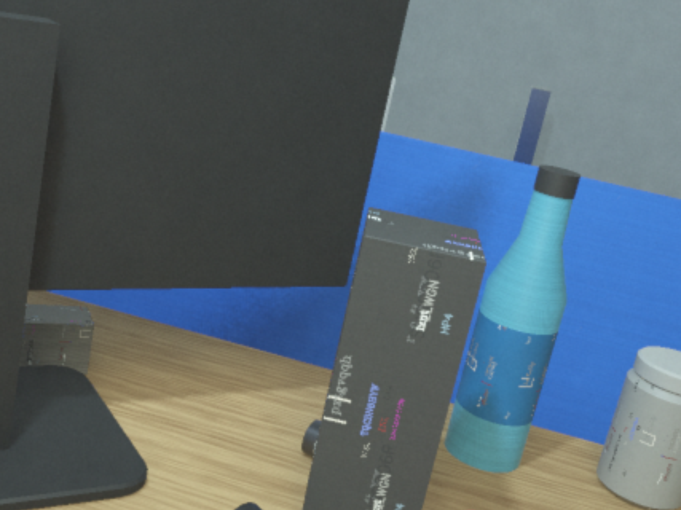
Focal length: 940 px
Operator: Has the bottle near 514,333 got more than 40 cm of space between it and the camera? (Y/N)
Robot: Y
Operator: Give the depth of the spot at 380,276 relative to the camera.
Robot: Along the camera's viewing axis, the spot at 380,276 is 53.4 cm out.
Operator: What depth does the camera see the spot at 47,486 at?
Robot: From where the picture was taken, the spot at 47,486 is about 56.0 cm away.
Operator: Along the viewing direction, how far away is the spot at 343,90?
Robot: The estimated depth of the spot at 343,90 from the camera is 66.0 cm.
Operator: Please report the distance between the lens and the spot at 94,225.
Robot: The z-distance from the camera to the spot at 94,225 is 59.4 cm.
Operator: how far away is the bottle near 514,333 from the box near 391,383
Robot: The Euclidean distance from the box near 391,383 to the bottle near 514,333 measures 17.0 cm.
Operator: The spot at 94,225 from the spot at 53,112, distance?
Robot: Measured point to point, the spot at 94,225 and the spot at 53,112 are 8.0 cm apart.
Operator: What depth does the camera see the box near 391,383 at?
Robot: The distance between the lens and the box near 391,383 is 55.1 cm.
